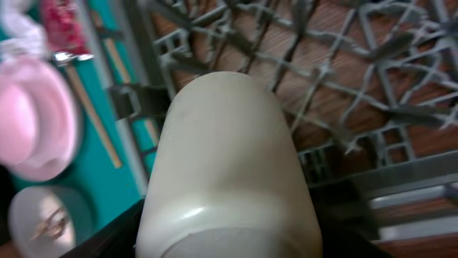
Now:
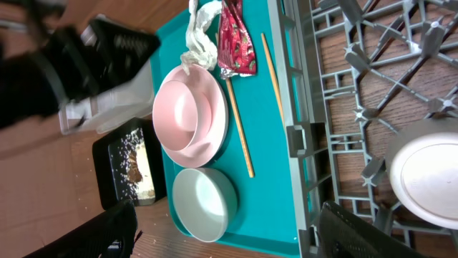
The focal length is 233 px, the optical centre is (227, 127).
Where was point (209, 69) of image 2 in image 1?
[43, 57]
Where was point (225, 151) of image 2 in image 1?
[87, 148]
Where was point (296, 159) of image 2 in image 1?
[123, 121]
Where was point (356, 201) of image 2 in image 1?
hidden
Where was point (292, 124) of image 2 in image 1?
[110, 85]
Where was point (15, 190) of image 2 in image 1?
out of view
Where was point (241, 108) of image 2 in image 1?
[92, 96]
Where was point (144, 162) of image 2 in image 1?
out of view
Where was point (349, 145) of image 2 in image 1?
hidden
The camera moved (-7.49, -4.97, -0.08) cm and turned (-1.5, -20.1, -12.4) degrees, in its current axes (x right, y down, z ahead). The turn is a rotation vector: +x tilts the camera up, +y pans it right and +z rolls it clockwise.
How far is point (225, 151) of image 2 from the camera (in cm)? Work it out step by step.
Same point in image 1: (87, 148)
Lens distortion: small
Without the rotation = (87, 148) rotated by (1.5, 20.1, 12.4) degrees = (181, 121)
Disparity in x = 181 - 225 = -44 px
Pixels from centre = 181 - 227 = -46 px
Depth = (focal length * move right - pixels from centre * move ahead) / disparity = (233 * (-7.49) - (-46) * (-0.08)) / (-44) = (-1745.17 - 3.68) / (-44) = -1748.85 / (-44) = 39.7 cm
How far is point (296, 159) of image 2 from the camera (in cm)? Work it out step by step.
Same point in image 1: (123, 121)
Lens distortion: small
Without the rotation = (123, 121) rotated by (1.5, 20.1, 12.4) degrees = (214, 104)
Disparity in x = 214 - 296 = -82 px
Pixels from centre = 214 - 227 = -13 px
Depth = (focal length * move right - pixels from centre * move ahead) / disparity = (233 * (-7.49) - (-13) * (-0.08)) / (-82) = (-1745.17 - 1.04) / (-82) = -1746.21 / (-82) = 21.3 cm
